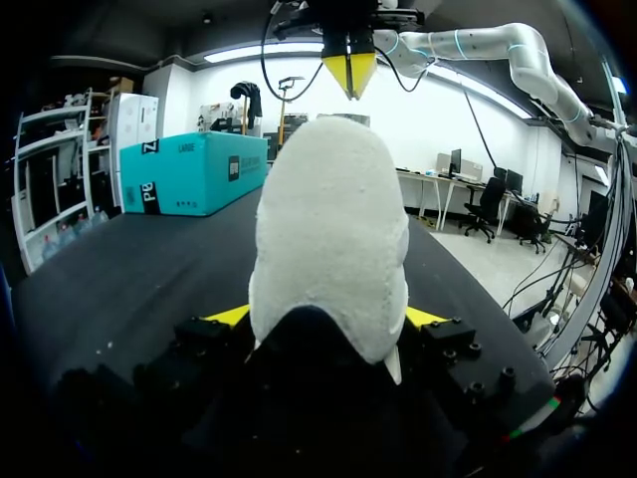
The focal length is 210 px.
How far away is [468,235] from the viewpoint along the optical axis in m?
2.565

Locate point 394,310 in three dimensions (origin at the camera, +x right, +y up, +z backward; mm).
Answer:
(26, -28, -70)

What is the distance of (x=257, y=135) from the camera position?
2.561 meters

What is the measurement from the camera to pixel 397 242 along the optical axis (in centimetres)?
7.0

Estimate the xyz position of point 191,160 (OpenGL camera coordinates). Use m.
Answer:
(-0.235, 0.130, -0.304)

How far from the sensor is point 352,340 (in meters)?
0.066

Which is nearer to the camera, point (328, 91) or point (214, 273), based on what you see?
point (214, 273)

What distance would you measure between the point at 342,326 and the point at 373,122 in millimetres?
3194

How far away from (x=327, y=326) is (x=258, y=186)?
2.037ft

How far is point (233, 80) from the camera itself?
8.145 ft

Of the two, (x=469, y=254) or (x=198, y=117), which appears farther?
(x=198, y=117)

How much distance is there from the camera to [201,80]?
2427 mm

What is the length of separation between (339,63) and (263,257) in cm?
15.3

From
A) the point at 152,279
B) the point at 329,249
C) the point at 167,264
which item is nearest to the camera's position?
the point at 329,249

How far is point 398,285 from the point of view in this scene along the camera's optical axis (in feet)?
0.239

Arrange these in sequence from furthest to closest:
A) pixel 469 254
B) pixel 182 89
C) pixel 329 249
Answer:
pixel 182 89 > pixel 469 254 > pixel 329 249

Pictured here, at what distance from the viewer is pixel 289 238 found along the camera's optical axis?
7.0 cm

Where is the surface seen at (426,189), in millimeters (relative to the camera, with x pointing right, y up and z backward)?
(1692, 728, -3097)

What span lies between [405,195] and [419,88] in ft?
5.990

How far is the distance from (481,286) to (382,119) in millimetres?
3112

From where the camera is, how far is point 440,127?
2.652 m

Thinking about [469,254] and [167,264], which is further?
[469,254]

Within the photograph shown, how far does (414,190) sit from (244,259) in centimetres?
341.2
